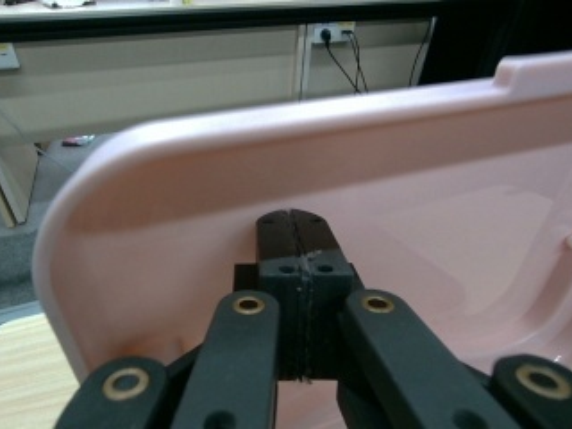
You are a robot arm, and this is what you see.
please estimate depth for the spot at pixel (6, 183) 128.4 cm
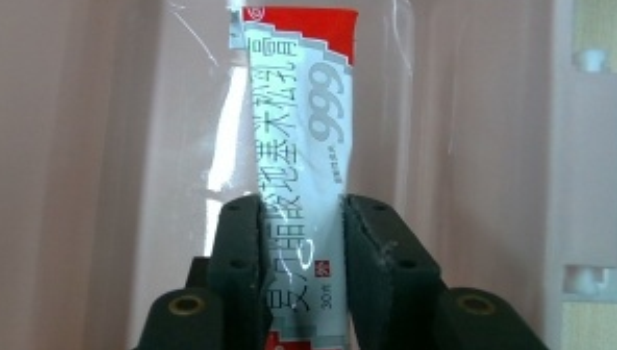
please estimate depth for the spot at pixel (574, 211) 7.5 cm
